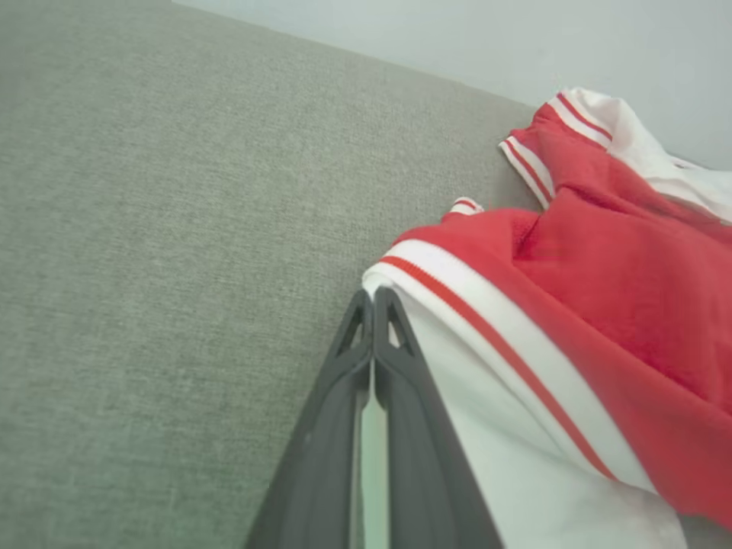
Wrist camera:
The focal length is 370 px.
<question>Along the viewing direction, how far away is the spot at pixel x=176, y=295? (Unit: cm) Return JSON.</question>
<answer>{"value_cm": 13.8}</answer>
<question>Which is farther away in this picture, the spot at pixel x=622, y=60 or the spot at pixel x=592, y=242? Return JSON.</question>
<answer>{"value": "spot at pixel x=622, y=60"}</answer>
<question>Which is further off, the spot at pixel x=549, y=72 or the spot at pixel x=13, y=453? Return JSON.</question>
<answer>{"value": "spot at pixel x=549, y=72"}</answer>
<question>Which has the lower depth value, the spot at pixel x=562, y=279 or the spot at pixel x=180, y=43? Return JSON.</question>
<answer>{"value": "spot at pixel x=562, y=279"}</answer>
